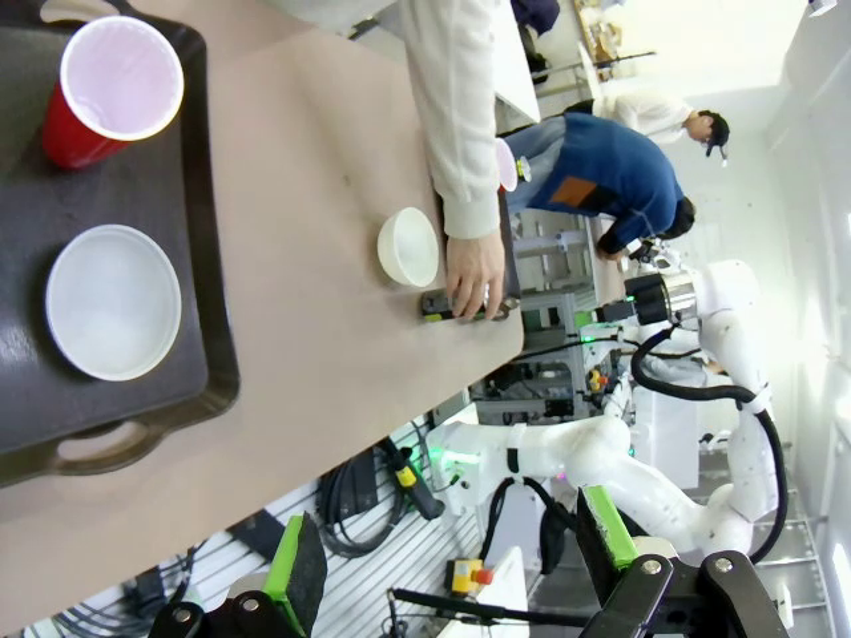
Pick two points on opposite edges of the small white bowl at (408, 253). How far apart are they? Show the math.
Real span ≈ 10.7 cm
Edge pixels: (408, 208), (408, 285)
Apparent span = 285 - 208 = 77 px
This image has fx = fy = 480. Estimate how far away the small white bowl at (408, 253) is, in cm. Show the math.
Distance = focal length · real span / apparent span = 480 · 10.7 / 77 = 66.7 cm
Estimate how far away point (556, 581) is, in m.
3.21
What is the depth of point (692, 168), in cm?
414.0
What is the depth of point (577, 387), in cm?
217.3
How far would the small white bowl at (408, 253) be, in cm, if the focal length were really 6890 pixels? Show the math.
Distance = focal length · real span / apparent span = 6890 · 10.7 / 77 = 957.4 cm
